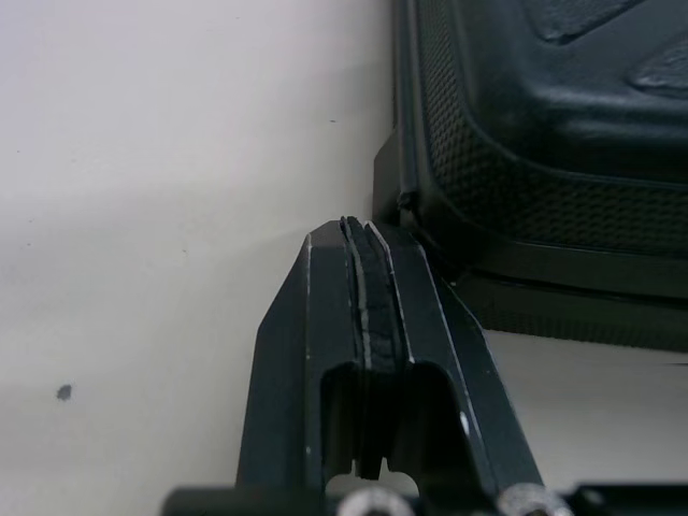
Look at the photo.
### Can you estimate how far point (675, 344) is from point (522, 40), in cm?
7.5

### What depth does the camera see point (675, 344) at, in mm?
92

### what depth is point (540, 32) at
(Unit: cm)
6.5

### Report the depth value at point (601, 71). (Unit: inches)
2.4

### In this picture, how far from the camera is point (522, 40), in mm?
64

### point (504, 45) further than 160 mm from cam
No.

